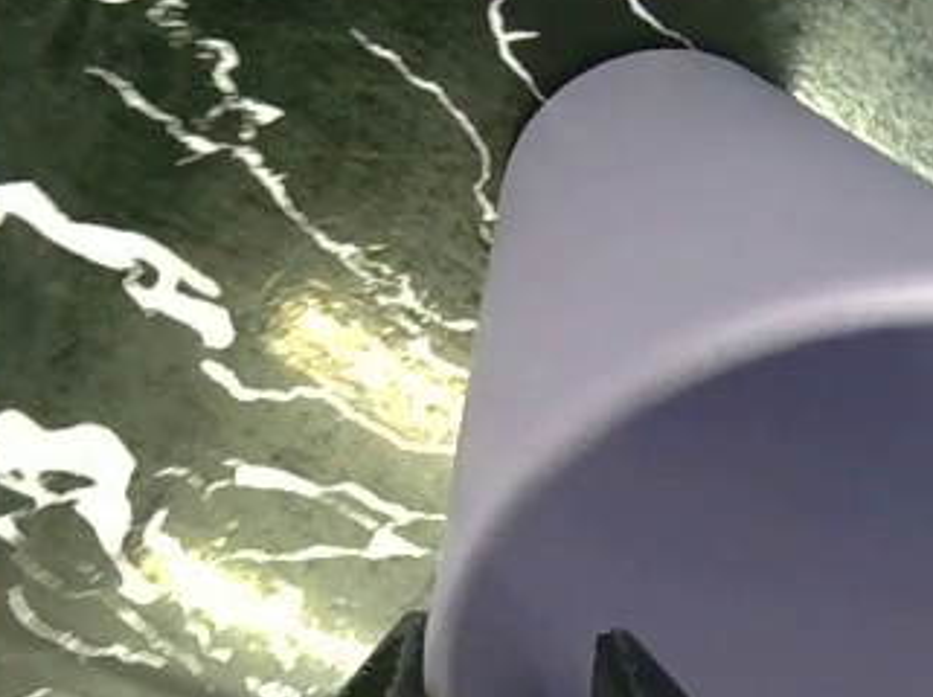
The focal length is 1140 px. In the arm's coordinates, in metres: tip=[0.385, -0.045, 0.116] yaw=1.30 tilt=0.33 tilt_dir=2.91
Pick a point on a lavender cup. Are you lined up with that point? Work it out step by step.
Lavender cup: pixel (835, 524)
Going straight down, the gripper lands at: (515, 651)
Gap right in the picture ≈ 0.050 m
Gap up in the picture ≈ -0.003 m
Picture right, in the arm's axes = (cos(yaw), sin(yaw)) = (cos(1.30), sin(1.30)) = (0.267, 0.964)
Picture up, in the arm's axes = (-sin(yaw), cos(yaw)) = (-0.964, 0.267)
Move = gap right · picture right + gap up · picture up = 0.050 · (0.267, 0.964) + (-0.003) · (-0.964, 0.267) = (0.016, 0.047) m
Target = tip + move = (0.385, -0.045) + (0.016, 0.047) = (0.401, 0.002) m
Length of the move = √(0.016² + 0.047²) = 0.050 m
Lined up (within 0.02 m)? 0.050 ≥ 0.02, so no
